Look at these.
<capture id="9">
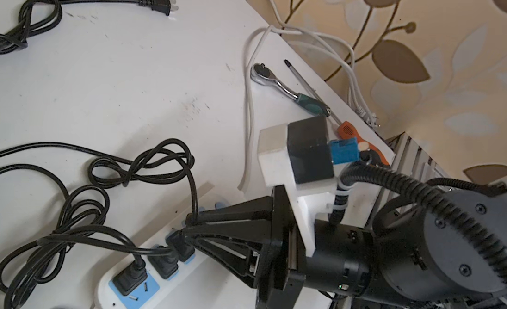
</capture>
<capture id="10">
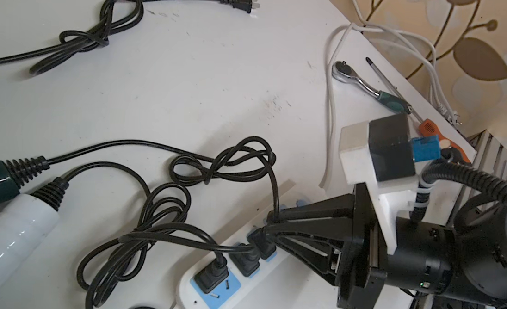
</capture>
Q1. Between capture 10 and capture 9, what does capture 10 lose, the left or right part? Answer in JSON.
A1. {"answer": "right"}

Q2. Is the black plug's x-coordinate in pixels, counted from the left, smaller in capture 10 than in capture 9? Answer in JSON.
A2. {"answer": "no"}

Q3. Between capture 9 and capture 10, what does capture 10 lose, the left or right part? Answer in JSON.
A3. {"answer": "right"}

